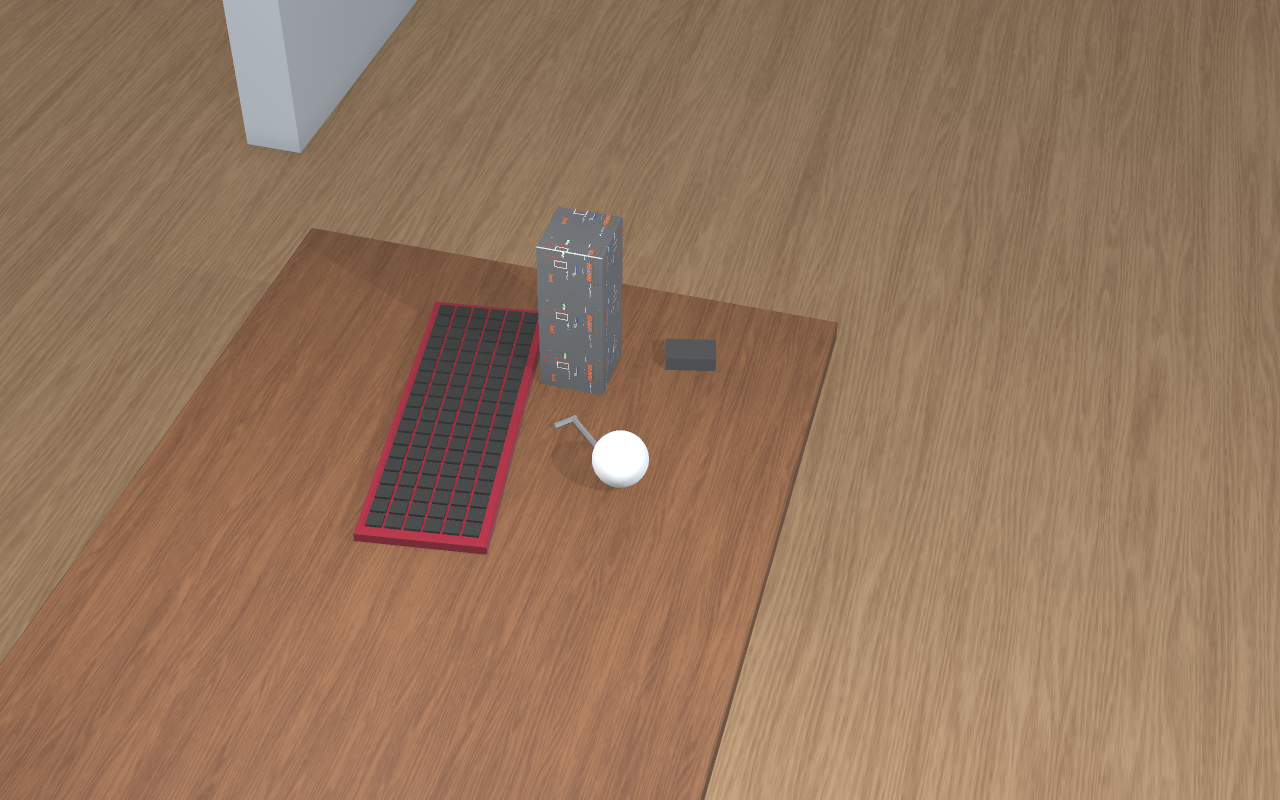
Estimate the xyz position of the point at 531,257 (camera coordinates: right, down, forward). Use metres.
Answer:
(-0.194, -0.255, 2.930)

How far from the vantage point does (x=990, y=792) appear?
2107 mm

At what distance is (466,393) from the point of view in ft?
5.625

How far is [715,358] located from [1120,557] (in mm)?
944

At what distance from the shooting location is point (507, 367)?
175.1cm

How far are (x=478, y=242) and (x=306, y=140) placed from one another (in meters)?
0.467

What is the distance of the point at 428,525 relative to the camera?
157.4 centimetres

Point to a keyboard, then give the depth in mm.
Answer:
[454,431], 1671 mm

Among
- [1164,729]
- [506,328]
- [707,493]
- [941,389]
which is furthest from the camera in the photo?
[941,389]

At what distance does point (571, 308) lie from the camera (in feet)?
5.481

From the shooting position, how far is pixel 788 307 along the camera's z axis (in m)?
2.835

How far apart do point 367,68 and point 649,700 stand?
2249 mm

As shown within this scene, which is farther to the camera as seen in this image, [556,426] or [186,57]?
[186,57]

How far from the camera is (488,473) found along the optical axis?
162.7cm

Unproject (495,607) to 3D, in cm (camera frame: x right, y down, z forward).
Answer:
(-13.4, 19.2, 152.1)

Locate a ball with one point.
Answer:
[620,459]

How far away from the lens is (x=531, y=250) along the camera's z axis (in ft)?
9.664

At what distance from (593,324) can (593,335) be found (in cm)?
1.5

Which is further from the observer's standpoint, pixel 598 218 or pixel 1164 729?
pixel 1164 729
